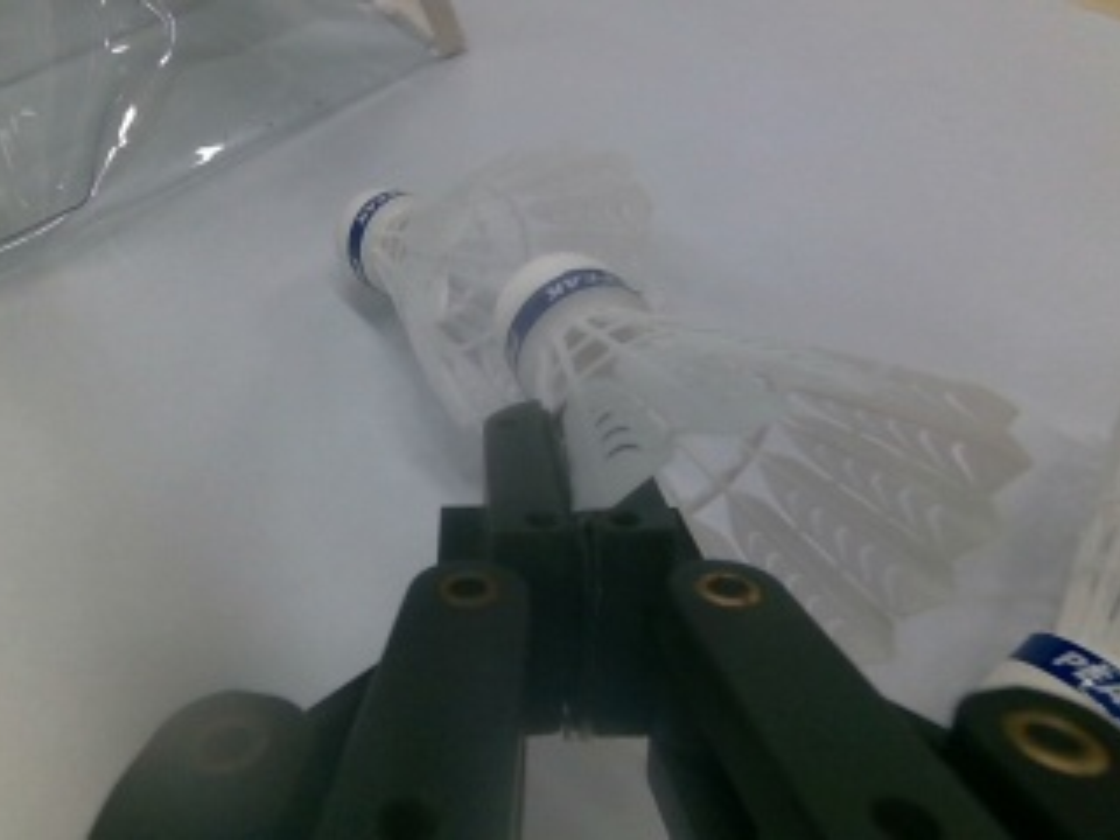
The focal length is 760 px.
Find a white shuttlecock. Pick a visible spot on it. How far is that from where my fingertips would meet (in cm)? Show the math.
Where the fingertips would meet: pixel (542, 463), depth ≈ 11.2 cm
White shuttlecock: pixel (831, 460), depth ≈ 12.0 cm
Ahead = object depth − fingertip depth = 12.0 − 11.2 = 0.8 cm
Right of the fingertips ≈ 4.6 cm
Down from the fingertips ≈ 0.0 cm
Straight-line distance = √(ahead² + right² + down²) = √(0.8² + 4.6² + 0.0²) = 4.7 cm
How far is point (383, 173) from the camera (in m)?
0.232
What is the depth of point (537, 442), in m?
0.099
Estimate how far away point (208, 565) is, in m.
0.162
